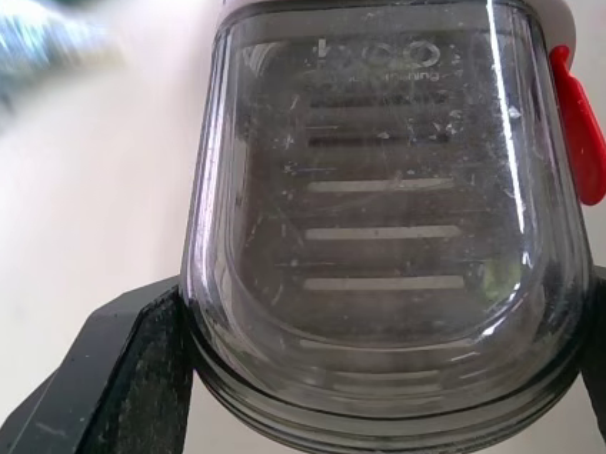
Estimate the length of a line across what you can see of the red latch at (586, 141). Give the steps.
Actual span ≈ 3.0 cm
Endpoints: (568, 49), (598, 200)
Apparent span = √((598 - 568)² + (200 - 49)²) = 154 px
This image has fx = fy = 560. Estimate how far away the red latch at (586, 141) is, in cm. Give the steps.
Depth = focal length · actual span / apparent span = 560 · 3.0 / 154 = 10.9 cm
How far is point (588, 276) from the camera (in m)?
0.09
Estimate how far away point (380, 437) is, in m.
0.08
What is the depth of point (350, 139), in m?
0.09
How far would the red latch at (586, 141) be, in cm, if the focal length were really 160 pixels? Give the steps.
Depth = focal length · actual span / apparent span = 160 · 3.0 / 154 = 3.1 cm
